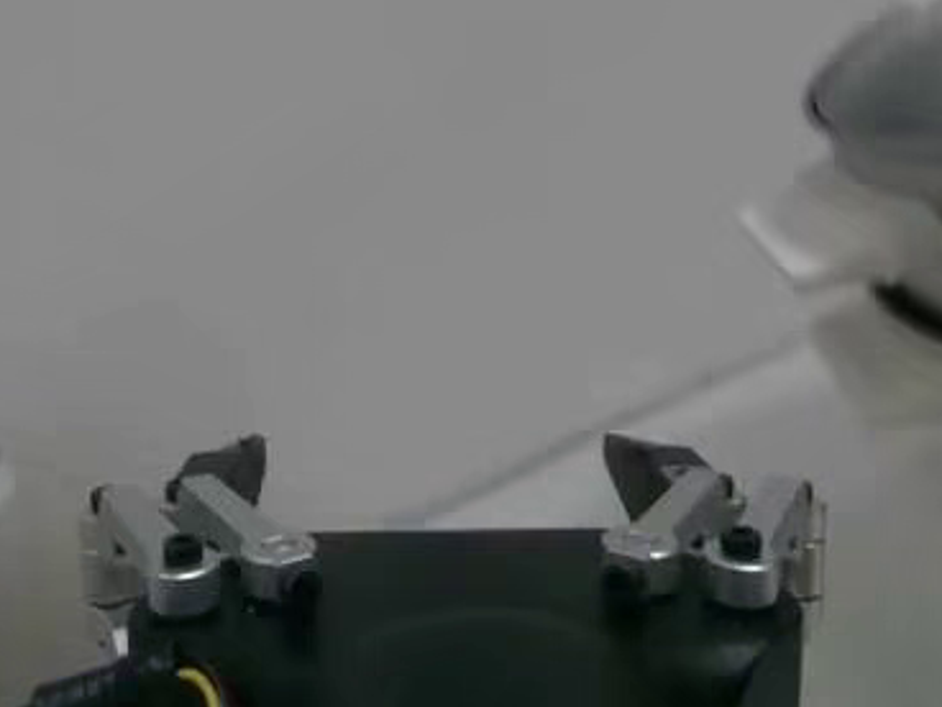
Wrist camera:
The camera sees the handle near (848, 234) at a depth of 27 cm.
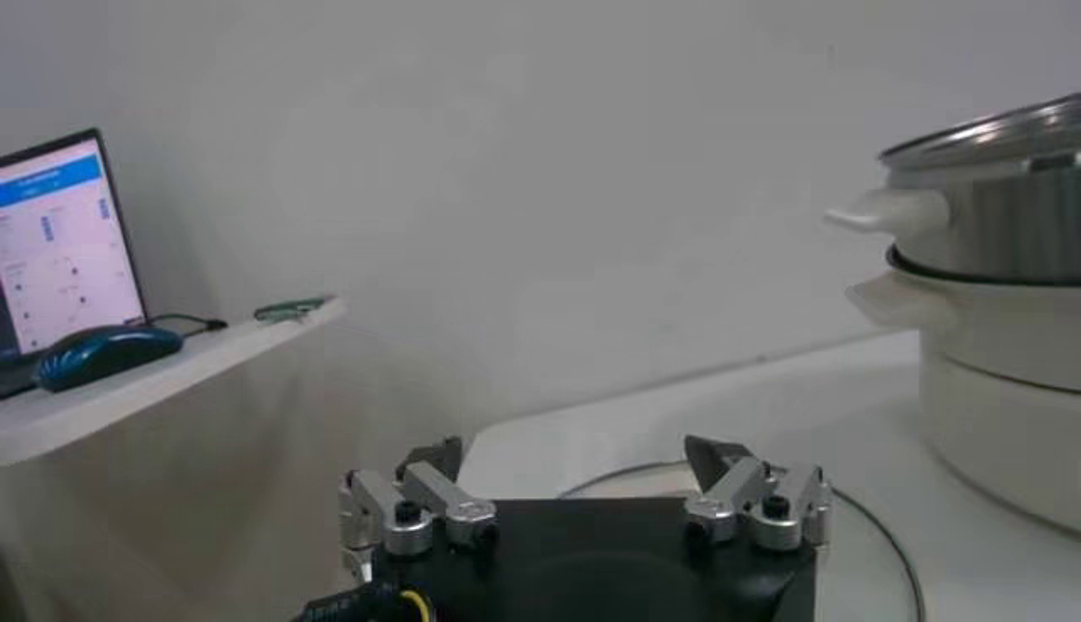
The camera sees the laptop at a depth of 65 cm.
